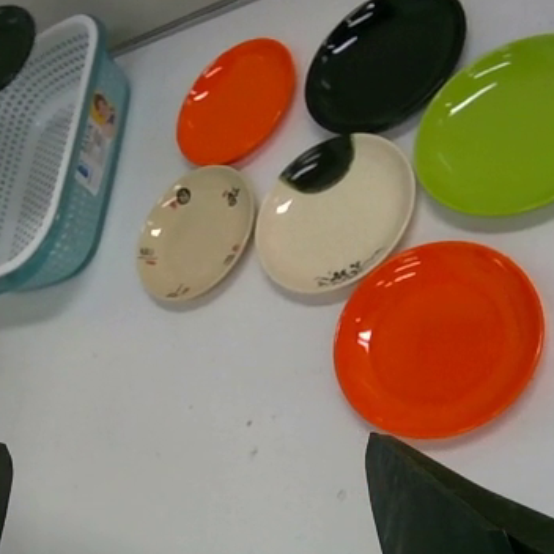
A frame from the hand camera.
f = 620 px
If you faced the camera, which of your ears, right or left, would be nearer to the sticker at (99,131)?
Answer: right
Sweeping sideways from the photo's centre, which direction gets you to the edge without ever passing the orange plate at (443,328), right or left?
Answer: left
